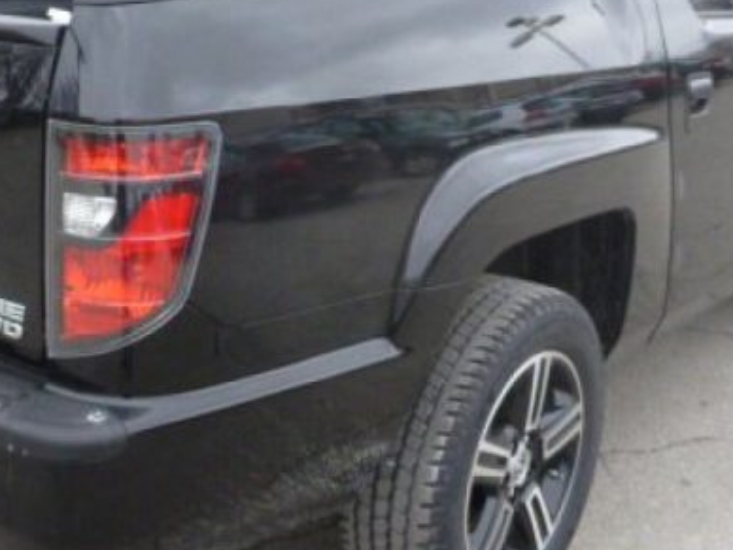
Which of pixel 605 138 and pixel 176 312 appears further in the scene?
pixel 605 138

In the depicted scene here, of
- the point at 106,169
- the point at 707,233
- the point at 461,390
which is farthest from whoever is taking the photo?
the point at 707,233

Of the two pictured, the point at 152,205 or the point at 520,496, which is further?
the point at 520,496

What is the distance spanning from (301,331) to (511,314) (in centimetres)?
63

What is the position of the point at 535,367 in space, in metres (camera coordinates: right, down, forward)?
(0.37, 0.20, 2.65)

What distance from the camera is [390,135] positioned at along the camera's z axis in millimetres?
2144

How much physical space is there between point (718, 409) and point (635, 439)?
0.42 meters

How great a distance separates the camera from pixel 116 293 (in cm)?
184

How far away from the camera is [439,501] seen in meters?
2.42

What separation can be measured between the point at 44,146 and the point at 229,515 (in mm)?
732

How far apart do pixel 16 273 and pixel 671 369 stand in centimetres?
302

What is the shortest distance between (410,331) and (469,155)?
0.37m

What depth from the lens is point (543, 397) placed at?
2751 mm

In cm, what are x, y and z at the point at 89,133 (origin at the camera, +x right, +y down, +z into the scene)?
(-44, -22, 178)

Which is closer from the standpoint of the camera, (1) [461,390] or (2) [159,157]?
(2) [159,157]

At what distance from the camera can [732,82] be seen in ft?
10.6

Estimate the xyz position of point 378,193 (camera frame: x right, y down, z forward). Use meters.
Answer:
(0.02, -0.15, 2.13)

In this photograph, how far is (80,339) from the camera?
187 cm

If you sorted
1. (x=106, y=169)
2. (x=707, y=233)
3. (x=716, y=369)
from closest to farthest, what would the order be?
(x=106, y=169), (x=707, y=233), (x=716, y=369)

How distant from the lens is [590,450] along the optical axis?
2.93 meters

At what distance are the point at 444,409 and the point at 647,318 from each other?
3.12ft

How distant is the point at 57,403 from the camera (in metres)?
1.87

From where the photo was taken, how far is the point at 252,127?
191 cm
